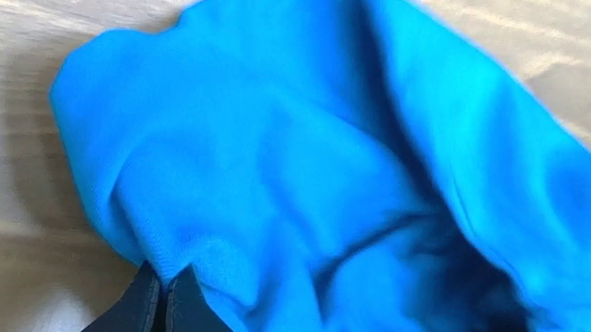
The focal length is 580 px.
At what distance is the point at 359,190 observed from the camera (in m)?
0.197

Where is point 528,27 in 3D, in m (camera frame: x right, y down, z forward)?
(0.099, -0.059, 0.275)

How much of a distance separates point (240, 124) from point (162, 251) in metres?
0.051

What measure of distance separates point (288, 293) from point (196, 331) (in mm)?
89

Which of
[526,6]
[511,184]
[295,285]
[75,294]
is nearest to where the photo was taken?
[75,294]

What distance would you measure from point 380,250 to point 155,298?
10.8 cm

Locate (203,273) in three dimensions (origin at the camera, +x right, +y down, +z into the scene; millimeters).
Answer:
(-26, 30, 158)

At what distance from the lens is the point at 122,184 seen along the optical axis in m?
0.150

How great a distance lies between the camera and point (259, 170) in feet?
0.595

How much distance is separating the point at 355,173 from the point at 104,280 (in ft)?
0.287

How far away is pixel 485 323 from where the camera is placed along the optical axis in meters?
0.213

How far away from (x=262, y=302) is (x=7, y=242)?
76 millimetres

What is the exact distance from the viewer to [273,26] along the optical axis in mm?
187

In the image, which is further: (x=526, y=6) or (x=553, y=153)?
(x=526, y=6)

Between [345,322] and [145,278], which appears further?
[345,322]

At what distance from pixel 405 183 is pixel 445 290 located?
1.61 inches

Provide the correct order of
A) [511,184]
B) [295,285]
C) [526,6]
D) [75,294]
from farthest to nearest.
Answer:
1. [526,6]
2. [511,184]
3. [295,285]
4. [75,294]

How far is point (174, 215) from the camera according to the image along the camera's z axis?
0.159 metres

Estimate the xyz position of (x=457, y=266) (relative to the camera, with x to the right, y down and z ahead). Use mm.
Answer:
(55, 35, 211)

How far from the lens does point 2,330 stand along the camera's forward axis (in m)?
0.144

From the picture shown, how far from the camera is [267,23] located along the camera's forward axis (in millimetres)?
186

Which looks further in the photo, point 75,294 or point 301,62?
point 301,62

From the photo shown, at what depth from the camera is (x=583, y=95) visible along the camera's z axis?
1.008 ft
